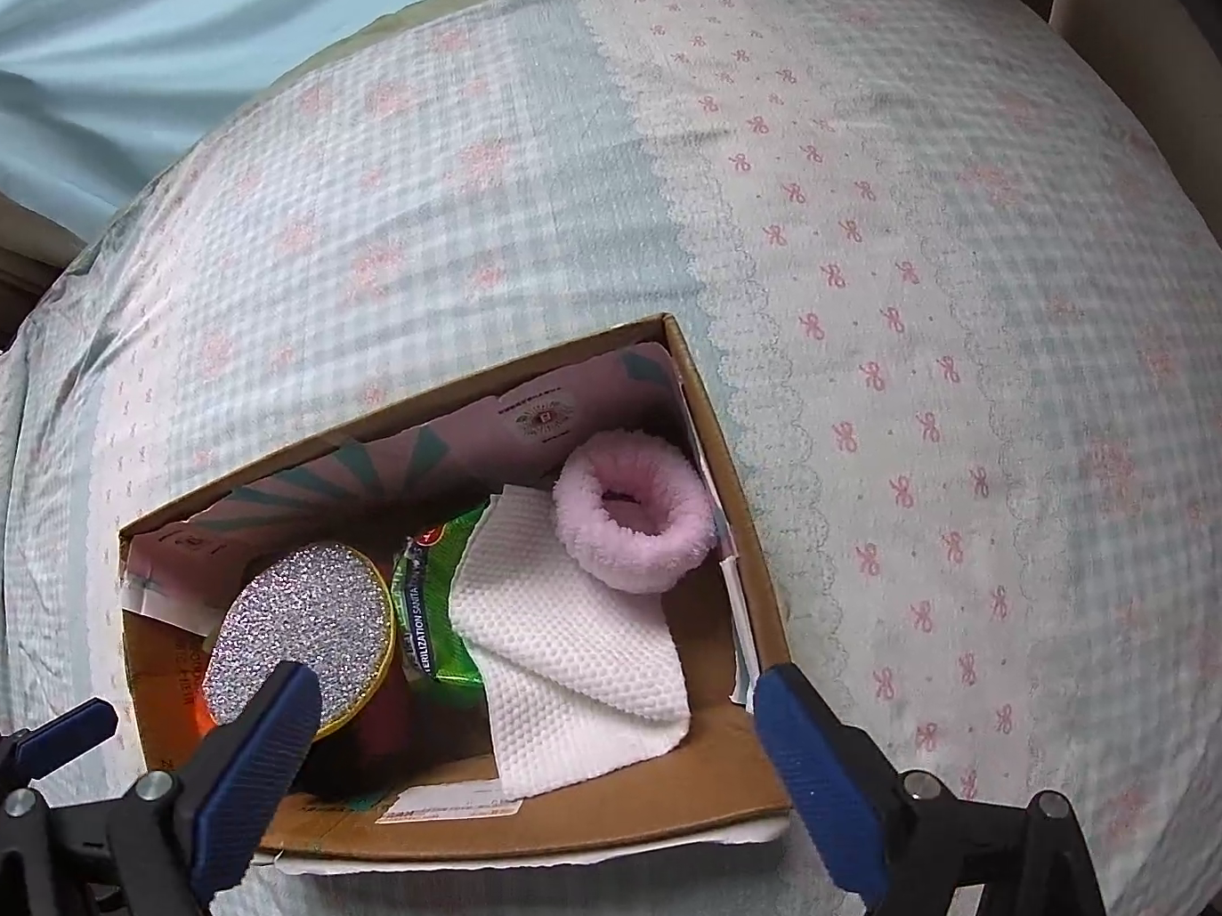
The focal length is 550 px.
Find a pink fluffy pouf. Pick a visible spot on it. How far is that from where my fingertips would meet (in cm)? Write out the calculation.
Where the fingertips would meet: at (538, 668), depth ~ 12.9 cm
Pink fluffy pouf: at (632, 506), depth ~ 21.8 cm
Forward = object depth - fingertip depth = 21.8 - 12.9 = 8.9 cm
Right of the fingertips ~ 3.8 cm
Down from the fingertips ~ -4.1 cm
Straight-line distance = sqrt(forward**2 + right**2 + down**2) = sqrt(8.9**2 + 3.8**2 + (-4.1)**2) = 10.5 cm
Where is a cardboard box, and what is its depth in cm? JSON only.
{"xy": [390, 474], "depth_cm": 24.5}
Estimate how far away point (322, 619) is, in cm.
22.5
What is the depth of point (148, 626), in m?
0.255
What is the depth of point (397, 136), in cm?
36.3
